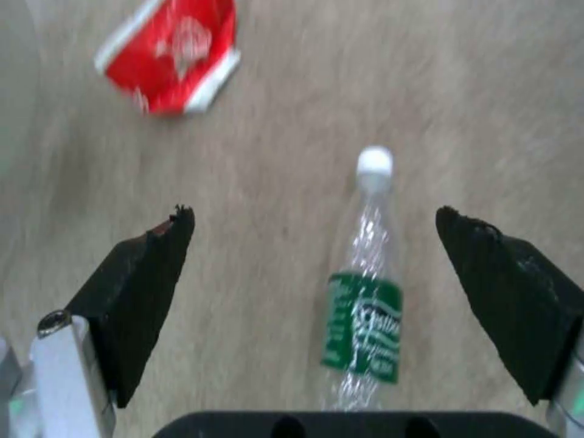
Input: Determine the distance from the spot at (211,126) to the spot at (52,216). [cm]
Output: 21.5cm
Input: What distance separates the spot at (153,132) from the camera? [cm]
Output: 36.4cm
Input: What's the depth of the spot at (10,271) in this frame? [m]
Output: 0.353m
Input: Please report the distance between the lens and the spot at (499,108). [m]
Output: 0.298m
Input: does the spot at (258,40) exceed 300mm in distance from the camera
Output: yep
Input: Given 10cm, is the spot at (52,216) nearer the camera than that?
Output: nope
